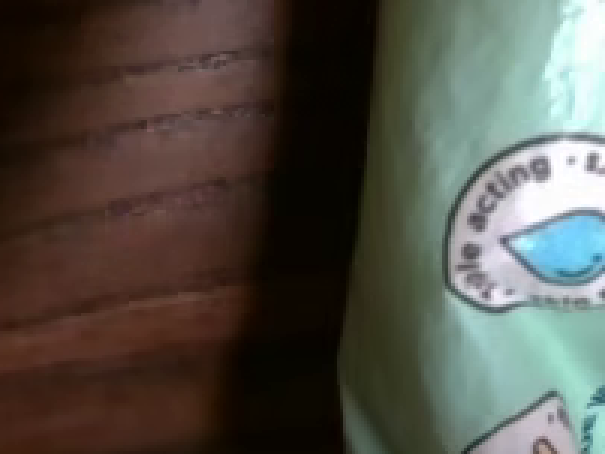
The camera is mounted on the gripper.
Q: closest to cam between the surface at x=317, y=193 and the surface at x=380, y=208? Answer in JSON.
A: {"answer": "surface at x=380, y=208"}
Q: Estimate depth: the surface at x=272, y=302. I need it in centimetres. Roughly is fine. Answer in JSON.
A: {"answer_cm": 9}
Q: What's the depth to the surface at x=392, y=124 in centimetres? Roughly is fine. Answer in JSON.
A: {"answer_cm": 6}
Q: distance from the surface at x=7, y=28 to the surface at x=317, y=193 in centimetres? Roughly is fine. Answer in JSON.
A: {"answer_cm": 3}
